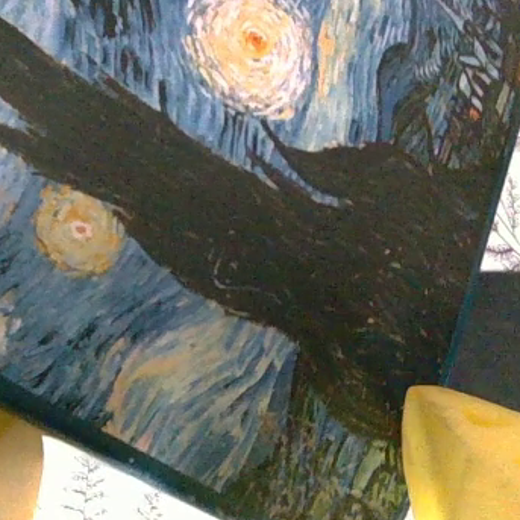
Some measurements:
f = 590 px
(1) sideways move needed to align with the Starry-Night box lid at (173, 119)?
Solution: 0.7 centimetres to the left, more or less.
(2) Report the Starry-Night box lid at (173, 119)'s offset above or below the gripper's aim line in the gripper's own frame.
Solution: 4.7 centimetres up.
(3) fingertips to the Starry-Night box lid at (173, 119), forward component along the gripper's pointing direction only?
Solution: 1.2 centimetres ahead.
